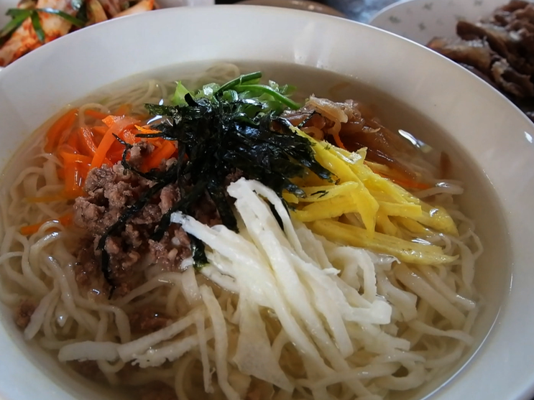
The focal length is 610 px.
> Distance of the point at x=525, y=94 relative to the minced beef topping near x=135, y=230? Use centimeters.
Best guess: 19.8 centimeters.
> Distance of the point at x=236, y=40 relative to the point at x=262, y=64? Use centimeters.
Best guess: 1.5 centimeters.
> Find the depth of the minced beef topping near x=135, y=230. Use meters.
It's about 0.189 meters away.
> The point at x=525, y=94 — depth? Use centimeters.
Looks like 27.7 centimeters.
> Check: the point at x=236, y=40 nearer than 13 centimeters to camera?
no
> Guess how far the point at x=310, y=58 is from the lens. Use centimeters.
Estimated at 24.7 centimeters.
